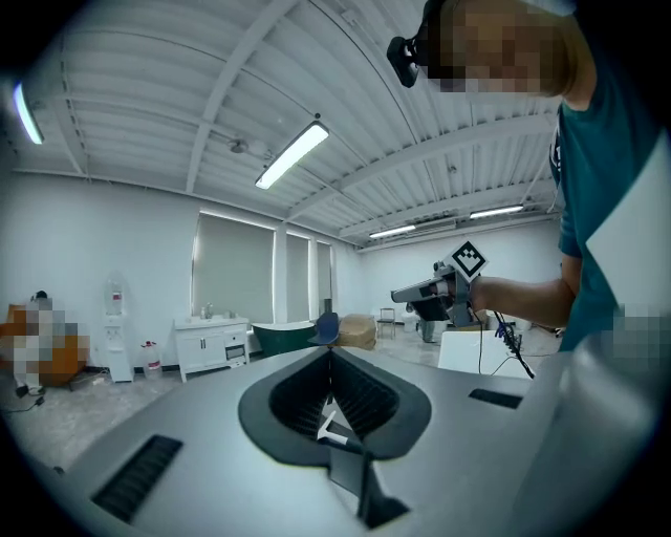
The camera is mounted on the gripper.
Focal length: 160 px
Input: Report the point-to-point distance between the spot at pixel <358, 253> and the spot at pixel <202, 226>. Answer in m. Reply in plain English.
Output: 4.60m or so.
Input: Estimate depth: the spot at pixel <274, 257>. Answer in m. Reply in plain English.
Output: Approximately 3.43m.
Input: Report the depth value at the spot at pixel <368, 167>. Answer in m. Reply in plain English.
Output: Roughly 2.09m.
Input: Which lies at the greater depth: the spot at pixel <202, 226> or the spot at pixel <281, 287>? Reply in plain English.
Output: I'd go with the spot at pixel <281, 287>.
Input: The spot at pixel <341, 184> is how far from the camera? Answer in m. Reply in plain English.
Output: That's 2.42m.
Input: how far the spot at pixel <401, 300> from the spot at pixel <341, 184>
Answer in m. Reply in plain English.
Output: They're about 2.57m apart.
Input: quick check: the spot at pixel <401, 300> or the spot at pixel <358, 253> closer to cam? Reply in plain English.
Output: It looks like the spot at pixel <401, 300> is nearer.
